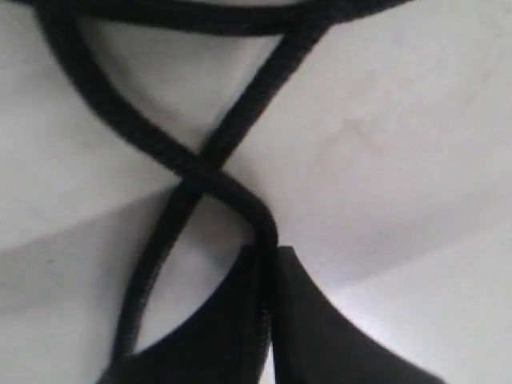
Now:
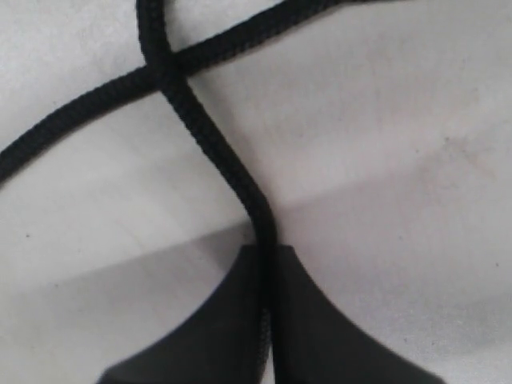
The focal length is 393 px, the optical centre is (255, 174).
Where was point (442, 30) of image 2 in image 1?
[400, 32]
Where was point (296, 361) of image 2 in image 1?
on the gripper
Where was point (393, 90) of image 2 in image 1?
[345, 93]
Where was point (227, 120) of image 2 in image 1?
[160, 121]
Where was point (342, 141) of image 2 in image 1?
[289, 144]
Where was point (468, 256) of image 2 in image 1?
[385, 244]
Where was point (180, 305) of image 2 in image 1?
[95, 324]
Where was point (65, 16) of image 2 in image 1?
out of view
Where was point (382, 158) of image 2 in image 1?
[325, 161]
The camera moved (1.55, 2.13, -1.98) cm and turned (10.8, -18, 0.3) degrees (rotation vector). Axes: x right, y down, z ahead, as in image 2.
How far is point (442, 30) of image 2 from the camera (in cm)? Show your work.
In image 1: (400, 32)
Lens distortion: small
Corrected for the turn = (400, 32) rotated by (-10.8, 18, -0.3) degrees = (551, 92)
Shift in x = 551 - 442 = 109 px
Pixels from centre = 551 - 255 = 296 px
Depth = (focal length * move right - pixels from centre * move ahead) / shift = (393 * 1.55 - 296 * (-1.98)) / 109 = (609.15 - (-586.08)) / 109 = 1195.23 / 109 = 11.0 cm
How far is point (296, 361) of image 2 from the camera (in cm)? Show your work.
In image 1: it moves with the camera, so can't triangulate
Depth ~ 6.1 cm
